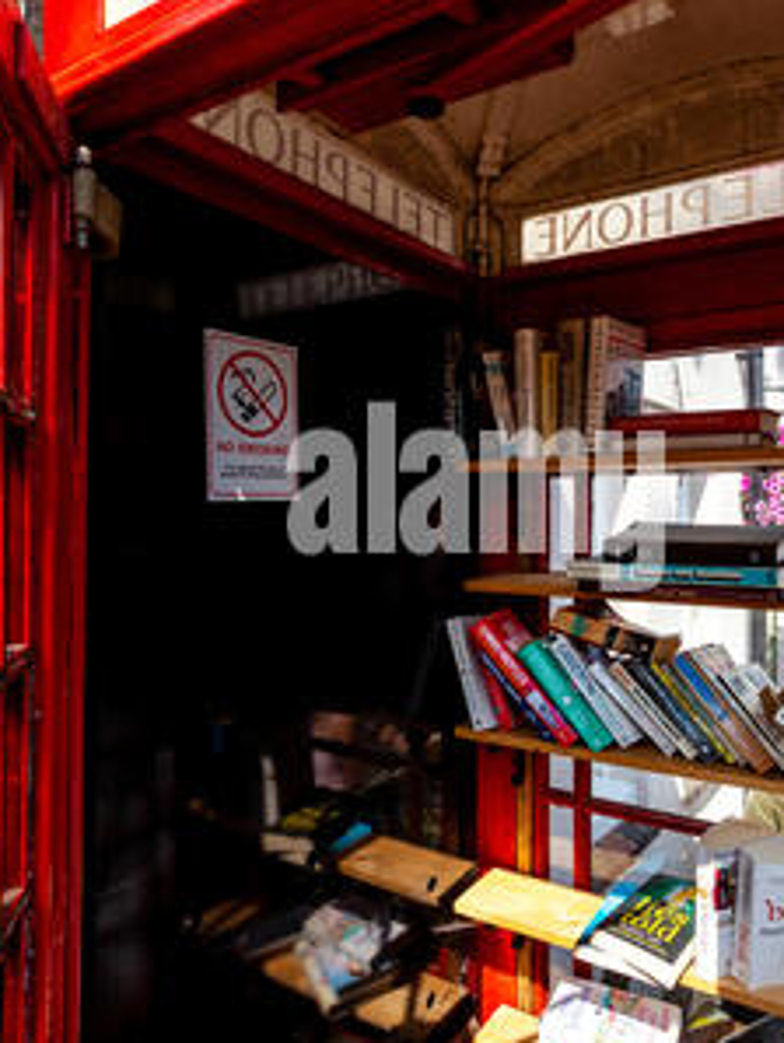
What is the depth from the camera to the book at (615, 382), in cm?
189.8
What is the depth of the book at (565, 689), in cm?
189.3
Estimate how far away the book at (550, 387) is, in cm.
197.3
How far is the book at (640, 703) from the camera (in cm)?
179.1
